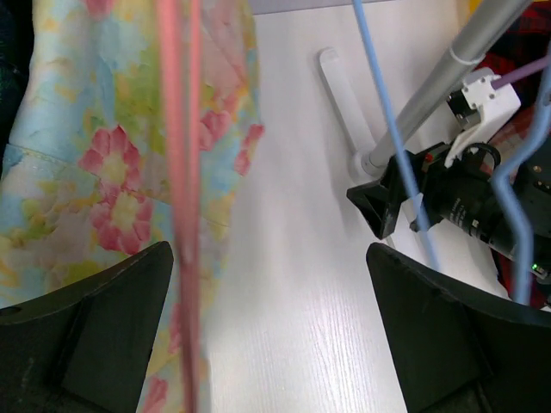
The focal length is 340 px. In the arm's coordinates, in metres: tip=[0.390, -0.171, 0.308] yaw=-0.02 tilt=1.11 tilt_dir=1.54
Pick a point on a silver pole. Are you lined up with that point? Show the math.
Silver pole: pixel (494, 16)
Where the gripper would land if lowered vertically: (269, 280)
Offset right in the picture ≈ 0.144 m
Offset up in the picture ≈ 0.157 m
Picture right, in the arm's axes = (cos(yaw), sin(yaw)) = (cos(-0.02), sin(-0.02)) = (1.000, -0.020)
Picture up, in the arm's axes = (-sin(yaw), cos(yaw)) = (0.020, 1.000)
Move = offset right × picture right + offset up × picture up = 0.144 × (1.000, -0.020) + 0.157 × (0.020, 1.000) = (0.147, 0.154) m
Target = tip + move = (0.390, -0.171) + (0.147, 0.154) = (0.537, -0.017) m
Length of the move = √(0.147² + 0.154²) = 0.213 m
Lined up (within 0.02 m)? 0.213 ≥ 0.02, so no
